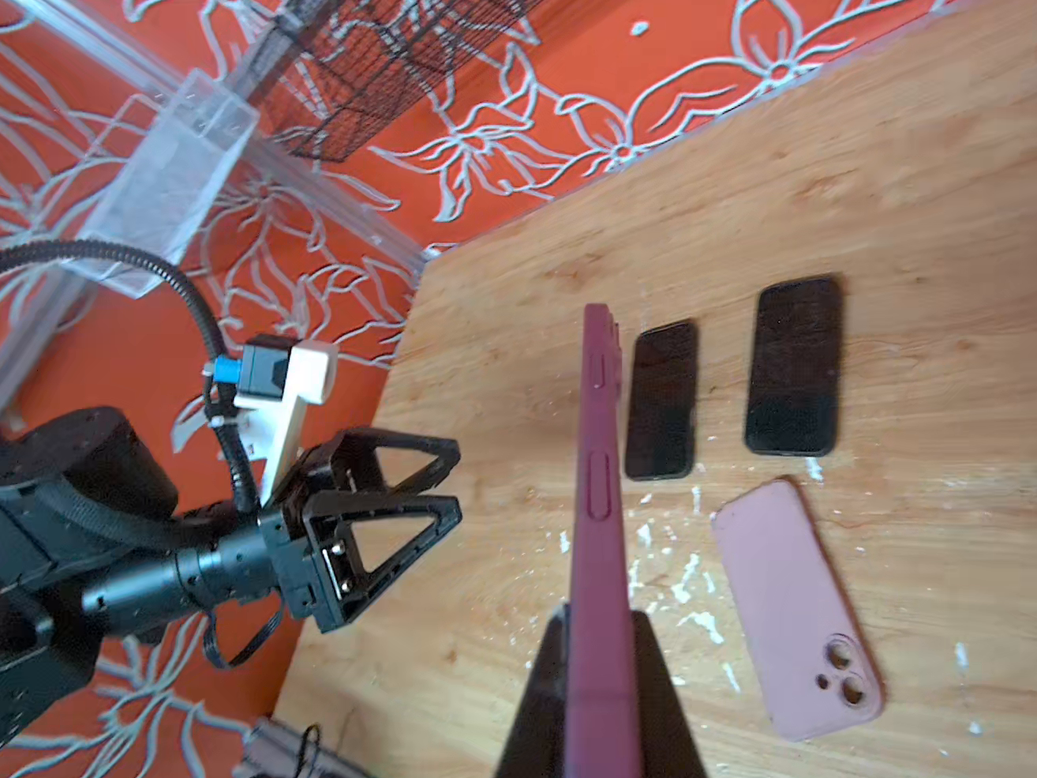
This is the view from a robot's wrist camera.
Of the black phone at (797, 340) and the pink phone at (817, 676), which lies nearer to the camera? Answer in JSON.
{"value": "pink phone"}
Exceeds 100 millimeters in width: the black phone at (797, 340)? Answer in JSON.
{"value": false}
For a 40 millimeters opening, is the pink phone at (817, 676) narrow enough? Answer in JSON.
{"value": false}
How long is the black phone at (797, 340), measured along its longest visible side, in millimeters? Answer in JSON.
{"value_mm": 148}
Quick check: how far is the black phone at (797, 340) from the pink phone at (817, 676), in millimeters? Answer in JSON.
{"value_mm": 234}
